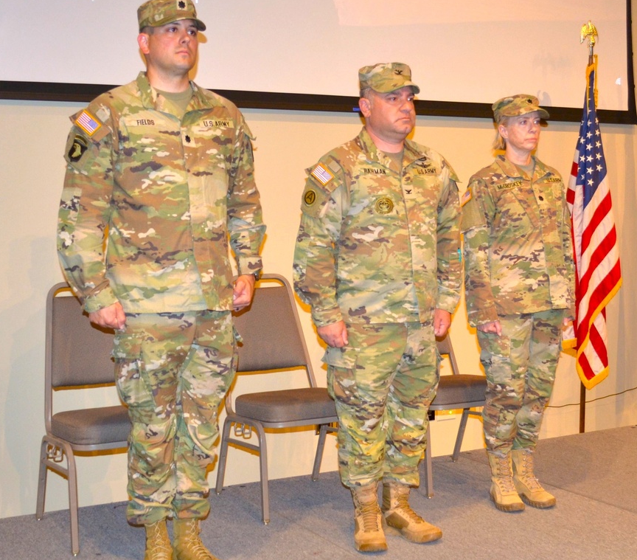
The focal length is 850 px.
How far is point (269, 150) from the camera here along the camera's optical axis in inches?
163

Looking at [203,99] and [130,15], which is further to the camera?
[130,15]

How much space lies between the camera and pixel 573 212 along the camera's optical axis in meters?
4.64

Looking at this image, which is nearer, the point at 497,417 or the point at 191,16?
the point at 191,16

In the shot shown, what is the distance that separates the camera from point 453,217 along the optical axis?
3.29 meters

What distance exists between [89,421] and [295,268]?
920 millimetres

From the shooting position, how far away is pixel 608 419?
5253 millimetres

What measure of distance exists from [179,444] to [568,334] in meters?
2.41

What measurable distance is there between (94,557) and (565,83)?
364 centimetres

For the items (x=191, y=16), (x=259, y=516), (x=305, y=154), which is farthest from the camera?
(x=305, y=154)

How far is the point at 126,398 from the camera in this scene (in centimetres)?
274

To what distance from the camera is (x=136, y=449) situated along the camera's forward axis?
273 cm

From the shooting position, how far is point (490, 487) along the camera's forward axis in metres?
3.89

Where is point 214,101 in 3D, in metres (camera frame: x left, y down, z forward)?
(0.35, -0.61, 2.89)

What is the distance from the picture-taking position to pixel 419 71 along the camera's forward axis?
451 cm

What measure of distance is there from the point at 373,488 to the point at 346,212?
1027 millimetres

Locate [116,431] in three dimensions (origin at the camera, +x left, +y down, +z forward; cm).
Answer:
(72, 54, 303)

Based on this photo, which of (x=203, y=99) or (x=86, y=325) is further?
(x=86, y=325)

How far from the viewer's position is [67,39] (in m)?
3.66

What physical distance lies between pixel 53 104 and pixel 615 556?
287cm

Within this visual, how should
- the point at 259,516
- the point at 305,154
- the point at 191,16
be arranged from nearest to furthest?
the point at 191,16 < the point at 259,516 < the point at 305,154

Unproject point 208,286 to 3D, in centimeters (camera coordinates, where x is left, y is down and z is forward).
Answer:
(36, 2, 274)

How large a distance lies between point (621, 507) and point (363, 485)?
1224 millimetres
